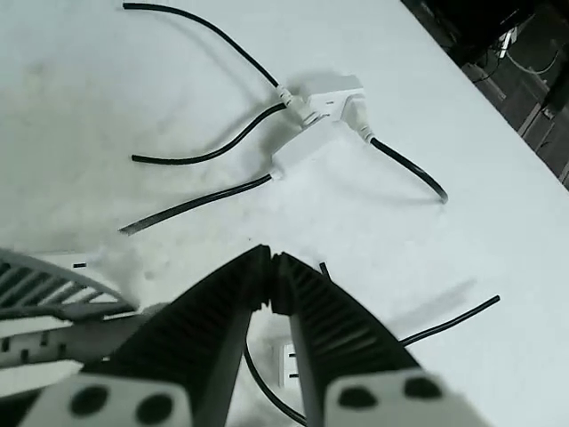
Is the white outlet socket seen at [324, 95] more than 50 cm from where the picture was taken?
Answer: Nope
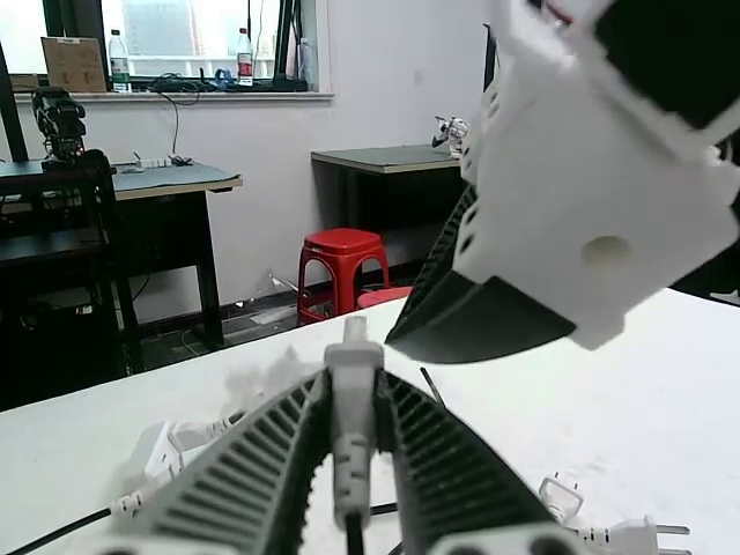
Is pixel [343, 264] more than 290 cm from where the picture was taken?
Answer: Nope
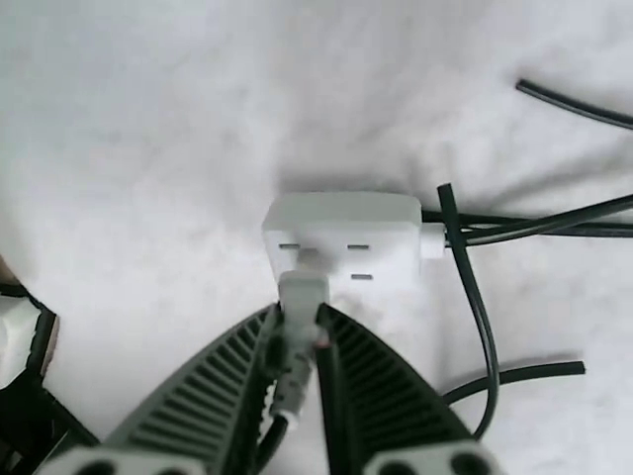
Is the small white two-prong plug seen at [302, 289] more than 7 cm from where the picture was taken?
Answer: Yep
